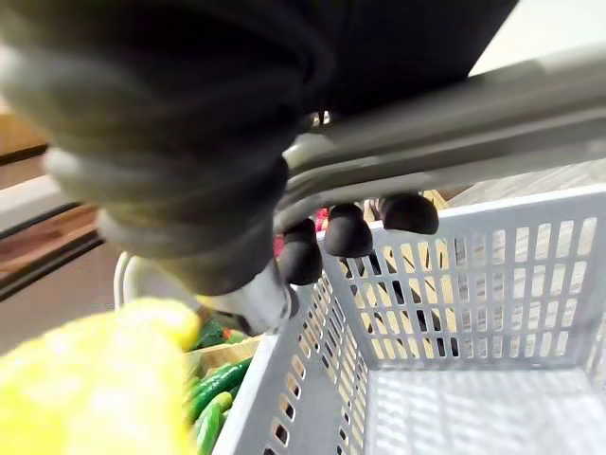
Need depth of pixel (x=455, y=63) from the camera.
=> 63 mm
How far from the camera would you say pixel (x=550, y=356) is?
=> 281 mm
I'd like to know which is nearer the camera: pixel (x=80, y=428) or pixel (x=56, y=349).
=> pixel (x=80, y=428)
